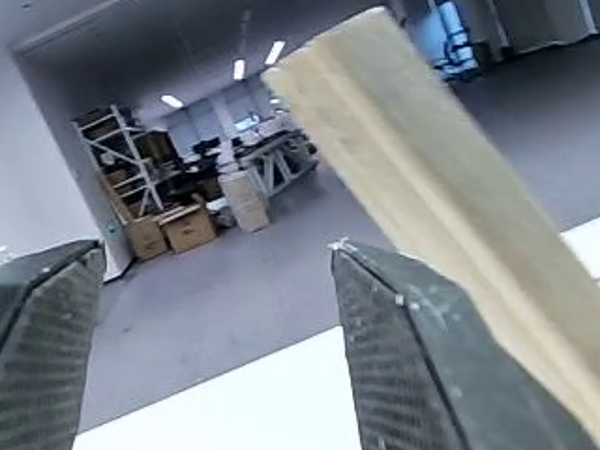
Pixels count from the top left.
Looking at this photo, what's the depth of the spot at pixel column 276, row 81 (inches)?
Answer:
6.3 in
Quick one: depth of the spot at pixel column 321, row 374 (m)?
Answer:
0.502 m
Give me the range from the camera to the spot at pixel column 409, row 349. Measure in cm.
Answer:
7.0 cm
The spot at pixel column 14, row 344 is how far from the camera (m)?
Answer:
0.068 m
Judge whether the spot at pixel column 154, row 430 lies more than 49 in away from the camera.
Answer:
No
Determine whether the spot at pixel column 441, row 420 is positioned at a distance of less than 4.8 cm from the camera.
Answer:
No
